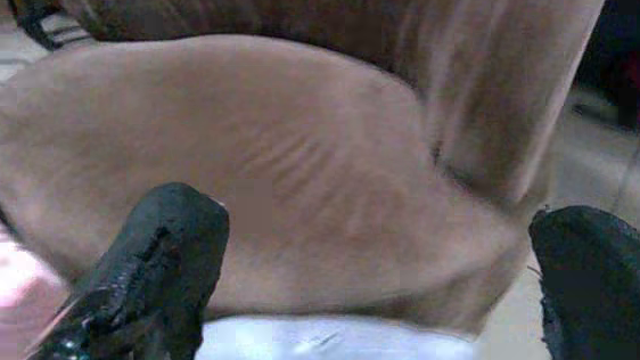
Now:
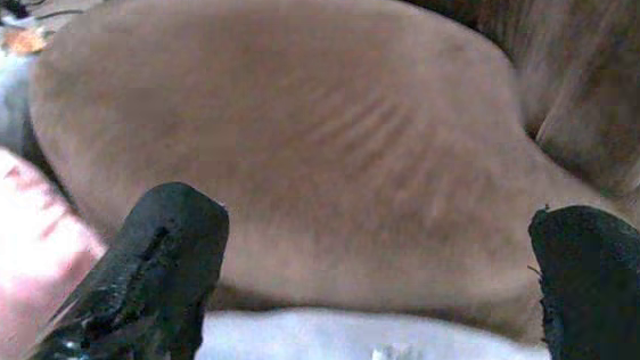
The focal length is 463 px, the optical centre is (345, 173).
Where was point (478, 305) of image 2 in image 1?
[391, 302]
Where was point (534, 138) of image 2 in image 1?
[435, 162]
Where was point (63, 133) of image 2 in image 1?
[15, 174]
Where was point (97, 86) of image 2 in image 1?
[49, 130]
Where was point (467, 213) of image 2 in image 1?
[379, 226]
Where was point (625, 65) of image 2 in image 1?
[492, 103]
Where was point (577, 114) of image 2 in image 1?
[464, 142]
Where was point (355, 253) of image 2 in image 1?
[286, 263]
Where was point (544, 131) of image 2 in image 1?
[441, 157]
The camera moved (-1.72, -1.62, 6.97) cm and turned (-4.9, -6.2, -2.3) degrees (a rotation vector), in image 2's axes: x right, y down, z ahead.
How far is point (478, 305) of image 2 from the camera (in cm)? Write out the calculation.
Same point in image 1: (391, 302)
Lens distortion: small
Corrected for the turn = (391, 302) rotated by (4.9, 6.2, 2.3) degrees = (436, 265)
Shift in x = 436 - 478 = -42 px
Pixels from centre = 436 - 345 = 91 px
Depth = (focal length * move right - pixels from centre * move ahead) / shift = (463 * (-1.72) - 91 * 6.97) / (-42) = (-796.36 - 634.27) / (-42) = -1430.63 / (-42) = 34.1 cm
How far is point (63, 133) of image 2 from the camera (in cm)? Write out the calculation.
Same point in image 1: (15, 174)
Lens distortion: small
Corrected for the turn = (15, 174) rotated by (4.9, 6.2, 2.3) degrees = (85, 124)
Shift in x = 85 - 63 = 22 px
Pixels from centre = 85 - 345 = -260 px
Depth = (focal length * move right - pixels from centre * move ahead) / shift = (463 * (-1.72) - (-260) * 6.97) / 22 = (-796.36 - (-1812.2)) / 22 = 1015.84 / 22 = 46.2 cm
